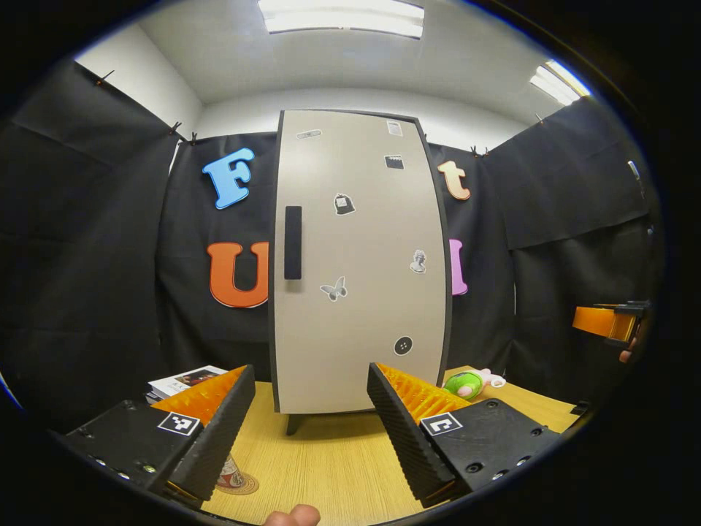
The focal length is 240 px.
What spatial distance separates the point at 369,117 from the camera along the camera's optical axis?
0.504 metres

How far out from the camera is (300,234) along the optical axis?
410mm

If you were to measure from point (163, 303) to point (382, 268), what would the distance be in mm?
892

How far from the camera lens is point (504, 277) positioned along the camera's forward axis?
1042 mm

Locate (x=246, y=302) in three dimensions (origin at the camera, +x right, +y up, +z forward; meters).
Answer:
(-0.387, -0.171, 0.801)

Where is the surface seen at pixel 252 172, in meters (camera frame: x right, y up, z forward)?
(-0.445, 0.489, 0.948)

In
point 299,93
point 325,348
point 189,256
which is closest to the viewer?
point 325,348

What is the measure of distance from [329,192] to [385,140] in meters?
0.228

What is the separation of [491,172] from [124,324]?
200.2cm

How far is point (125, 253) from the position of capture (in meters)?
0.569

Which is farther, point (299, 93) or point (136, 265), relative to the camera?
point (299, 93)

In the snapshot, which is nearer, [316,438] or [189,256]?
[316,438]

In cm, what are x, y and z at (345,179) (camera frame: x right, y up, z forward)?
(-0.6, 19.4, 45.0)

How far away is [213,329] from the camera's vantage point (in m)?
0.761

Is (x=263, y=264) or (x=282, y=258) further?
(x=263, y=264)

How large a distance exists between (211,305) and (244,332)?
183 millimetres

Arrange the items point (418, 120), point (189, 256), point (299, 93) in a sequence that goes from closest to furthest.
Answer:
point (418, 120) < point (189, 256) < point (299, 93)

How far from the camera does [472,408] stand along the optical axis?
7.4 centimetres

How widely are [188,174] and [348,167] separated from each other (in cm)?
90.0

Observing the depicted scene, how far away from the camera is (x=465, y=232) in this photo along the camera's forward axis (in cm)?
107.3

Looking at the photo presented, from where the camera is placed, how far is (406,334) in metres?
0.428

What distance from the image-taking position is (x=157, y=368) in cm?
61.8

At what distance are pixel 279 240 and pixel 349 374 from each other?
0.310 metres
